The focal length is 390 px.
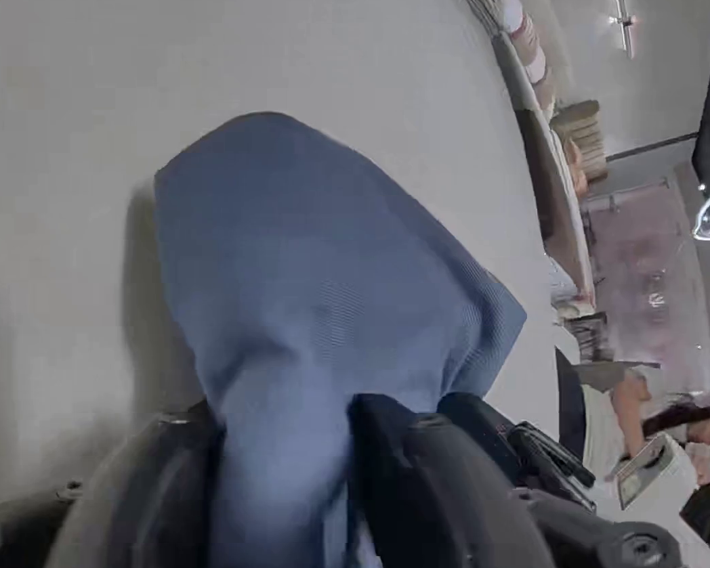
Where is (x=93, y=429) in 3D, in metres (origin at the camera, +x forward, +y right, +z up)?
(0.078, -0.064, -0.039)

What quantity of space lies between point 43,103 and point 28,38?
23 millimetres

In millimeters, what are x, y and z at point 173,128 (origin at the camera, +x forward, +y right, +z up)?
(105, -57, 49)

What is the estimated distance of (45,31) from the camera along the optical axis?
0.224 ft

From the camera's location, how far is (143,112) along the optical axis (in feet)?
0.318

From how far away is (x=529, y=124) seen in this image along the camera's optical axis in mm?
1722

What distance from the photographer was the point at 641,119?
3.739 metres

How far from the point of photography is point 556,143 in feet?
12.558

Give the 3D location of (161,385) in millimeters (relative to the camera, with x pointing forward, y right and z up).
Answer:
(96, -53, -30)

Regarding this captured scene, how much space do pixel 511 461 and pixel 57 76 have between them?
9.73 inches

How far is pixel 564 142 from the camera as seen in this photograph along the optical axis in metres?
4.113

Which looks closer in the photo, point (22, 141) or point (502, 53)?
point (22, 141)

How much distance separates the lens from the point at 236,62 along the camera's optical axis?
13.0 cm

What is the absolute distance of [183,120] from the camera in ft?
0.357

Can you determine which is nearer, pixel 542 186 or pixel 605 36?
pixel 542 186

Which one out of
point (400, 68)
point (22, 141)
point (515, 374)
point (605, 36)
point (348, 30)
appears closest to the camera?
point (22, 141)

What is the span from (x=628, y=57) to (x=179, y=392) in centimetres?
457.6

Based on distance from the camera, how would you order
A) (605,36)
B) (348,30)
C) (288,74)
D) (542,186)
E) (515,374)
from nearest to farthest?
(288,74), (348,30), (515,374), (542,186), (605,36)

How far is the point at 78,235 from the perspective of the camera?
80 mm

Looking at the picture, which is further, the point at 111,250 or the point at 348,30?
the point at 348,30

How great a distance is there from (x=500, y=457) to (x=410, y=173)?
181 mm

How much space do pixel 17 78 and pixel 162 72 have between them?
4.9 cm

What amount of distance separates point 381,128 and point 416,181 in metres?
0.048
